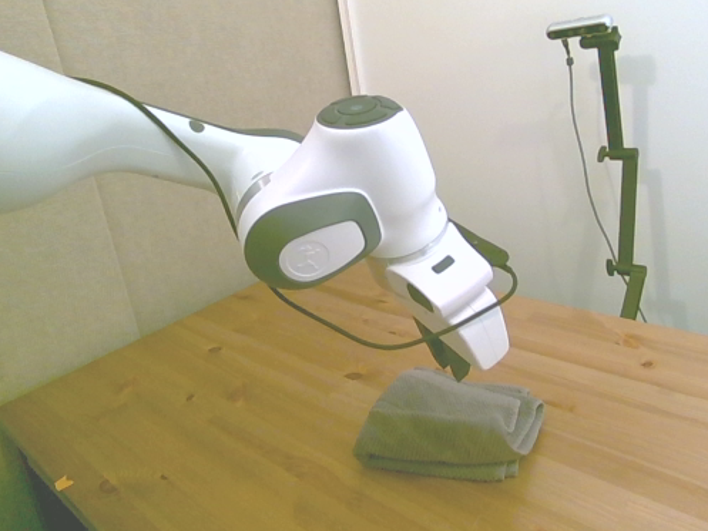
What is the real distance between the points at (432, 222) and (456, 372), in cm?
21.2
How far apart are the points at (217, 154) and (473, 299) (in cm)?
26.4
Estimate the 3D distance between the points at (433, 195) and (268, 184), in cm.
14.1
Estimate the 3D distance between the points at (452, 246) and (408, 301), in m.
0.109
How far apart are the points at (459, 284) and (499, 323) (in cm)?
5.8
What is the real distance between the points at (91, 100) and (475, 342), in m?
0.357
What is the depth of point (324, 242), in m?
0.438
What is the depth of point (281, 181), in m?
0.443
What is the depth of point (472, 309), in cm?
48.7
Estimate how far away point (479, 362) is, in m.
0.500
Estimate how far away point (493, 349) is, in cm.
50.2
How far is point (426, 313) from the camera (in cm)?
55.5
